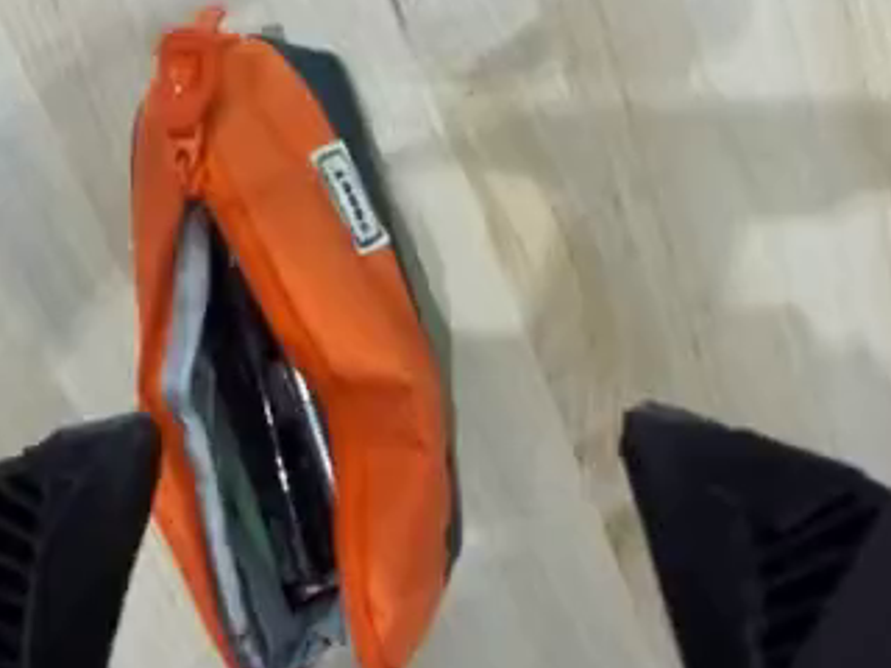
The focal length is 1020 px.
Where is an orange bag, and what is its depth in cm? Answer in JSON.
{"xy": [265, 140], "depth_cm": 31.2}
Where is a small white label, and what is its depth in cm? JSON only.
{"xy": [332, 160], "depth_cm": 33.4}
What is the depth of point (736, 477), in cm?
15.7
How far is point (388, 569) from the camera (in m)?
0.323
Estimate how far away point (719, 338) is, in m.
0.378
